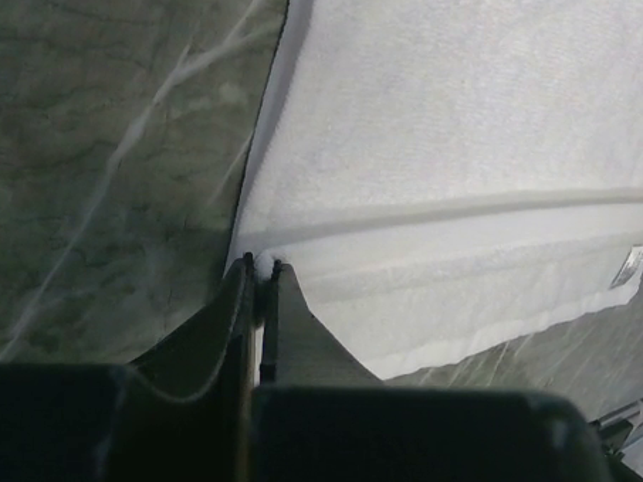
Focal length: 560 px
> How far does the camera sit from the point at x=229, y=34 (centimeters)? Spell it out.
thirteen centimetres
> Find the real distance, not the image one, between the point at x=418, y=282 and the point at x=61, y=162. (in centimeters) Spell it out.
fifteen centimetres
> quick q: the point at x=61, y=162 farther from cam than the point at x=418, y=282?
no
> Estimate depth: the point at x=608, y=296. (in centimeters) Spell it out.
thirty-nine centimetres
